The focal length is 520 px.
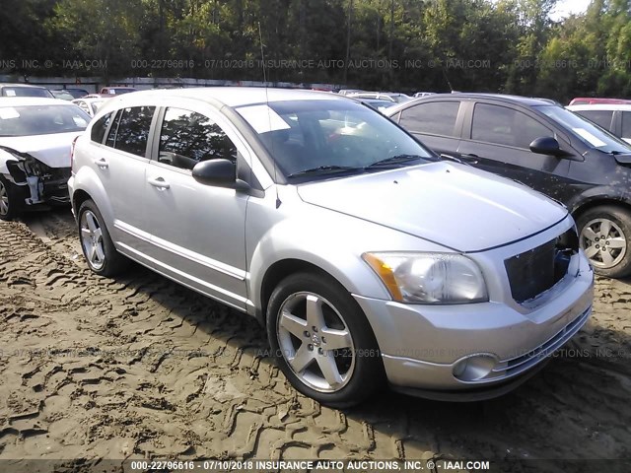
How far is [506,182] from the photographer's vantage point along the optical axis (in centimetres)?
351

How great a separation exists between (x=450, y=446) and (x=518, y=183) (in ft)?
6.19

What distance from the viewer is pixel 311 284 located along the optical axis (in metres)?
2.80

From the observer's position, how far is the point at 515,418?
9.38 ft

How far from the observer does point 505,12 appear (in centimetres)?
6266

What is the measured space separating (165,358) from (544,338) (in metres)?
2.40

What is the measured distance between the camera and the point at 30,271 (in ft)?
16.6

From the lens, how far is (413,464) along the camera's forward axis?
2.54 m

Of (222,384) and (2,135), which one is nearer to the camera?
(222,384)

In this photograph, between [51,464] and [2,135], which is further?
[2,135]

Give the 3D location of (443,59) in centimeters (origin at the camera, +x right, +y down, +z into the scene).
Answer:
(1333, -1848, 5384)

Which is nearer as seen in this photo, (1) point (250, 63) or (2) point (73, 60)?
(2) point (73, 60)

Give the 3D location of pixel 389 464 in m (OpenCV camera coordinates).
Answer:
(0.37, 1.12, 2.54)

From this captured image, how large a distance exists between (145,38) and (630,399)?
4272 centimetres

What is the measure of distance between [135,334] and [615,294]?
13.5 feet

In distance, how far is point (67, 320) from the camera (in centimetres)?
405

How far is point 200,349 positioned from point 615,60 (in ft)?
167

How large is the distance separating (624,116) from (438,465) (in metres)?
7.23

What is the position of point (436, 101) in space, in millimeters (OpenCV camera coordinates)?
(1483, -1664, 6332)

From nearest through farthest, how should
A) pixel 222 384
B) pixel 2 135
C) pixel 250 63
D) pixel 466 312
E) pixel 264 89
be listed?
pixel 466 312, pixel 222 384, pixel 264 89, pixel 2 135, pixel 250 63

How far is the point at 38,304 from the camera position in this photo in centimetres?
434

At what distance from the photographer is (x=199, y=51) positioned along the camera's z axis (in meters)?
42.0

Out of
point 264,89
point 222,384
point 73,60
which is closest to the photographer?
point 222,384
